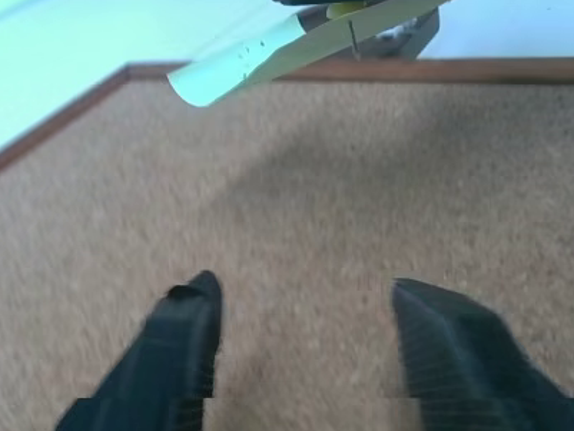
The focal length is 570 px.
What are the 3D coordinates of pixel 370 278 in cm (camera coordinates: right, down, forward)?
(2.1, 1.6, 14.6)

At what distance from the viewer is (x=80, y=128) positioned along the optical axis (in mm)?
277

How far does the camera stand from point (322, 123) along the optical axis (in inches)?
8.68

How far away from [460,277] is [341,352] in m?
0.036

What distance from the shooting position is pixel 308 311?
0.142 metres

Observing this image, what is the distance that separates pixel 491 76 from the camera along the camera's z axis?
21.7cm

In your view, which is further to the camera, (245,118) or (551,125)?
(245,118)

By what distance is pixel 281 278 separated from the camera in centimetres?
15.4

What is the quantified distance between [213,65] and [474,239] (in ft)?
0.268

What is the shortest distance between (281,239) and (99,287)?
5.7 cm

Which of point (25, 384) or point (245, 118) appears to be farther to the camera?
point (245, 118)

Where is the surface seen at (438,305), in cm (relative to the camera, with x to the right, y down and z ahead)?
(2.9, 1.8, 11.0)

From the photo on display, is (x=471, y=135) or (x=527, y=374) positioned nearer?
(x=527, y=374)

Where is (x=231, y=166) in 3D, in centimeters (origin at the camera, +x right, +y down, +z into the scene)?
(-2.1, -1.8, 20.9)

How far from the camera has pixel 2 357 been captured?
153mm

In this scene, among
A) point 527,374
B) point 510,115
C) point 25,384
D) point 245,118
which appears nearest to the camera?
point 527,374

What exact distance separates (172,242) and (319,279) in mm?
54

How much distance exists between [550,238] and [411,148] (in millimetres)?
61

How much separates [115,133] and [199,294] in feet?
0.567

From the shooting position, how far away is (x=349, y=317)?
0.137 meters

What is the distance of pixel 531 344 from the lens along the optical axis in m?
0.120

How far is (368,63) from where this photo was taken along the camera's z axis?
25.1 centimetres

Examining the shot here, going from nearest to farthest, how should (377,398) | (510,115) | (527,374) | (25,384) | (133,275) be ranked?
1. (527,374)
2. (377,398)
3. (25,384)
4. (133,275)
5. (510,115)
